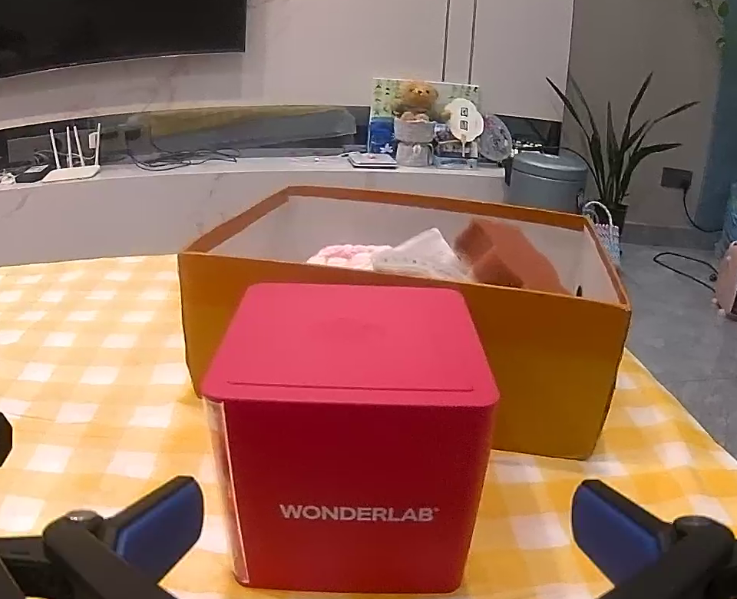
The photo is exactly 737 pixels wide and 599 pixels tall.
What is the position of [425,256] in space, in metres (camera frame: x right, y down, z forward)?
(0.043, -0.033, 0.431)

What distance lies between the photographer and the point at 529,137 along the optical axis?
6.950 ft

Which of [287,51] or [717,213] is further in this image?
[717,213]

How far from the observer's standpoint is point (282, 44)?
1.88 metres

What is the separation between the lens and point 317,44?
6.213ft

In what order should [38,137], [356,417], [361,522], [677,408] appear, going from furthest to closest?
[38,137] > [677,408] > [361,522] > [356,417]

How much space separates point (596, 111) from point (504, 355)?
2.09 m

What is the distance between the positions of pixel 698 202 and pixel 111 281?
2.50 meters

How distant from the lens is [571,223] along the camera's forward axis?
0.51 metres

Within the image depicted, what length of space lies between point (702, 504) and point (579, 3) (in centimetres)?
215.2

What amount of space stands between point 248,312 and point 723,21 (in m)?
2.64

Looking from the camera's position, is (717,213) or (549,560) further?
(717,213)

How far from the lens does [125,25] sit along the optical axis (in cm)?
167.3

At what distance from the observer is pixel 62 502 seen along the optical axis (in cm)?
30.1

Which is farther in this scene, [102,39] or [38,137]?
[38,137]

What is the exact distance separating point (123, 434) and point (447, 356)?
25.0cm

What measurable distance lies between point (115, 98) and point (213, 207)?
0.60 metres

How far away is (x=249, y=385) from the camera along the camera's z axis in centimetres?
22.4

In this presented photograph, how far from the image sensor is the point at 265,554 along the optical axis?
0.815ft

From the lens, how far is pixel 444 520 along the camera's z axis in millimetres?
240

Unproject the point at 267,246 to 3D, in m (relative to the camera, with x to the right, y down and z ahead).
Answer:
(-0.093, -0.050, 0.525)

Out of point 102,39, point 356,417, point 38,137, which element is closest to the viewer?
point 356,417

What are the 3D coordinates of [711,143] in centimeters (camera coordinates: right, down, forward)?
(152.6, -73.8, 219.2)
